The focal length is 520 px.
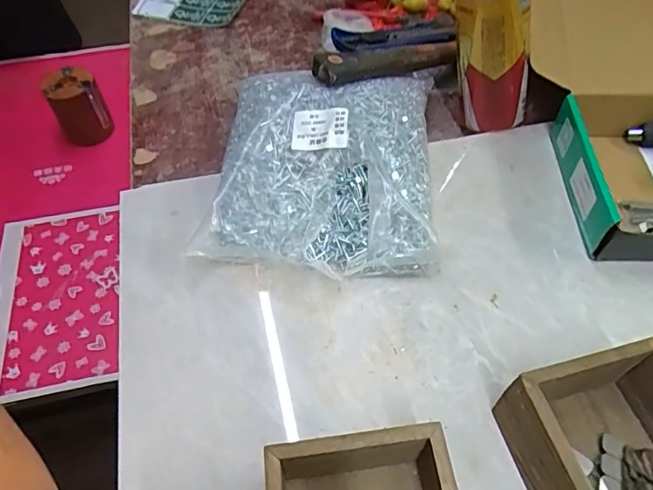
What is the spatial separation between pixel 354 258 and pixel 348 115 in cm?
13.0

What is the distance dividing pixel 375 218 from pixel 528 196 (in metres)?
0.162

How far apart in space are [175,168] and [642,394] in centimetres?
43.7

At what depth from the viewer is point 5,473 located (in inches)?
9.84

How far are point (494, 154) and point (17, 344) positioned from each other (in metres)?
0.628

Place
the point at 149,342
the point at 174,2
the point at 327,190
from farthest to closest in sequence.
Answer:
the point at 174,2
the point at 327,190
the point at 149,342

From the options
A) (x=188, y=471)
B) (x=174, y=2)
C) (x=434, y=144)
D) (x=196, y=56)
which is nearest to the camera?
(x=188, y=471)

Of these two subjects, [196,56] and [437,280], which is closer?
[437,280]

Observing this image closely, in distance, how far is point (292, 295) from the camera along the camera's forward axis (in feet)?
1.364

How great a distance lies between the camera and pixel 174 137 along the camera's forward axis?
541 mm

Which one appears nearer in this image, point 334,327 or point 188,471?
point 188,471

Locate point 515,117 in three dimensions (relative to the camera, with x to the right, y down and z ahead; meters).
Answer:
(0.187, -0.126, 0.516)

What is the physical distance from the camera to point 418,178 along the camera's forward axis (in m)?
0.455

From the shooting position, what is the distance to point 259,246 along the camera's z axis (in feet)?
1.409

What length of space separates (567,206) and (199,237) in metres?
0.325

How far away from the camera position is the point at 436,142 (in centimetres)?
52.4

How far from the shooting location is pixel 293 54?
2.030 ft

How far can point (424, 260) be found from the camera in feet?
1.359

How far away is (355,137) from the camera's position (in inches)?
18.04

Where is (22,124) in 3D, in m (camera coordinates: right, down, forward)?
(-0.510, -0.201, 0.875)

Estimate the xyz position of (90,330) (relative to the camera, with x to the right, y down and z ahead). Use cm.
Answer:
(-31.0, 11.2, 68.6)

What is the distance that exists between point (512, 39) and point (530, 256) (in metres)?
0.191
